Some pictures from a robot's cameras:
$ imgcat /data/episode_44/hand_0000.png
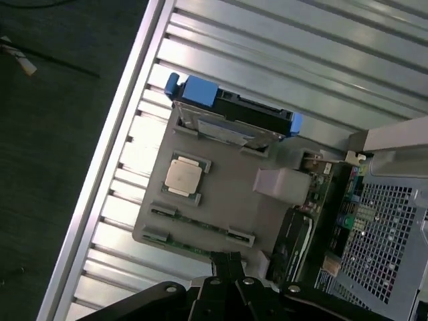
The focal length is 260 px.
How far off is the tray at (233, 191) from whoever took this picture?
36.9 centimetres
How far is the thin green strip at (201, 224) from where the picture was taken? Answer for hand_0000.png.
36.3 centimetres
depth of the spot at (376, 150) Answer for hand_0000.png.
30.3 centimetres
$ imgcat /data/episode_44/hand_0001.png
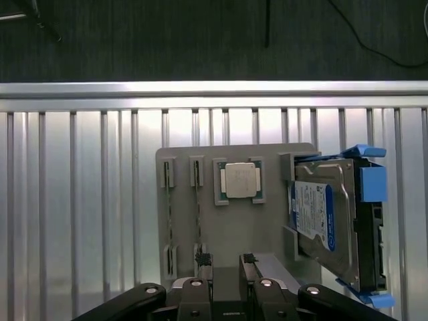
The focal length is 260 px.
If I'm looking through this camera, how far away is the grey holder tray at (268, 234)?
34.1 centimetres
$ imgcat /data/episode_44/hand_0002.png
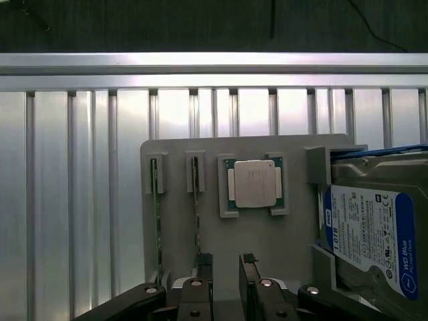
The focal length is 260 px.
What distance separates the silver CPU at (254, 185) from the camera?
24.1 centimetres
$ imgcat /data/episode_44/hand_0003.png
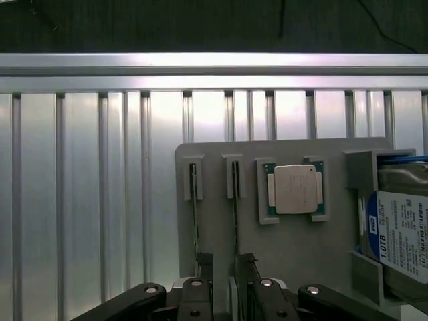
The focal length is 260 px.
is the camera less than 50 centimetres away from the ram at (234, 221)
Yes
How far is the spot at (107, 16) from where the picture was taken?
109.9 centimetres
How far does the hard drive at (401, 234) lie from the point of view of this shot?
19.1 centimetres
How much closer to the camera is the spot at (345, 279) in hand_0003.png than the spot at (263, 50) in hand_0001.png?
98.5 centimetres
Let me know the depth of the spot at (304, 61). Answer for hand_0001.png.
124.0 centimetres
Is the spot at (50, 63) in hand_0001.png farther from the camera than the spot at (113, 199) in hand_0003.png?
Yes
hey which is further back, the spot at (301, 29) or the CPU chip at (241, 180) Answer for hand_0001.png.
The spot at (301, 29)
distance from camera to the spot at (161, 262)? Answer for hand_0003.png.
24.3 centimetres
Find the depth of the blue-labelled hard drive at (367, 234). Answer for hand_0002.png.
17.8 centimetres
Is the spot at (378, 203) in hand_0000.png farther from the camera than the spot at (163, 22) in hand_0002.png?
No
